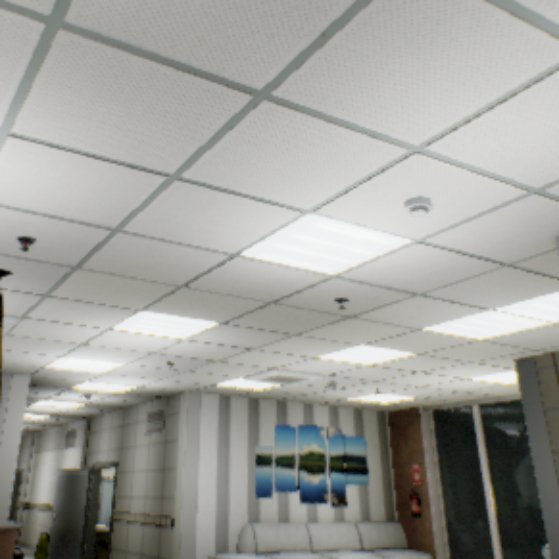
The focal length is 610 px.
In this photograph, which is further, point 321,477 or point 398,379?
point 321,477

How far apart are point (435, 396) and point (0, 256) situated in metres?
9.47

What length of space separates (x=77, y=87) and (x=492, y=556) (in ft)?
39.9

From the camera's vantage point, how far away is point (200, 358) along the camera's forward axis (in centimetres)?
899

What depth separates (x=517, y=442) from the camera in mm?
12184

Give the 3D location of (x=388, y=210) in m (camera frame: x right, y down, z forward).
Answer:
(0.71, -0.49, 4.16)

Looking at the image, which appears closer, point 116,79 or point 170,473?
point 116,79

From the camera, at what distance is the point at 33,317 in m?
6.82

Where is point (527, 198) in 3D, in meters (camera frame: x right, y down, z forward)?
(1.56, -0.54, 4.03)

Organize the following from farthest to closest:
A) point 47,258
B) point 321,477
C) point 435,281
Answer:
point 321,477
point 435,281
point 47,258

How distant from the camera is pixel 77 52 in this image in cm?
250

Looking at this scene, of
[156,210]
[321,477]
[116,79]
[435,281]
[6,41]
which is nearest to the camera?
[6,41]

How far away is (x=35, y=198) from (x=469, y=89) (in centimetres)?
273

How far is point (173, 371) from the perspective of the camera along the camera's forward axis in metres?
10.0

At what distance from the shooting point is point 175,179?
3685mm

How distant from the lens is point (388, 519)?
1401cm

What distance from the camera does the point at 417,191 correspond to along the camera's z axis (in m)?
3.89

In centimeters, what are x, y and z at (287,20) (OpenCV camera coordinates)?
(3, -105, 235)

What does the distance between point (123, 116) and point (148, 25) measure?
0.71 m

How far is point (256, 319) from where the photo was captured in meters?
6.92

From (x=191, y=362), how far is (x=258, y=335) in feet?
6.62

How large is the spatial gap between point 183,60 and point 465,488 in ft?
39.9

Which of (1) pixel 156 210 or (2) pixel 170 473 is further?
(2) pixel 170 473
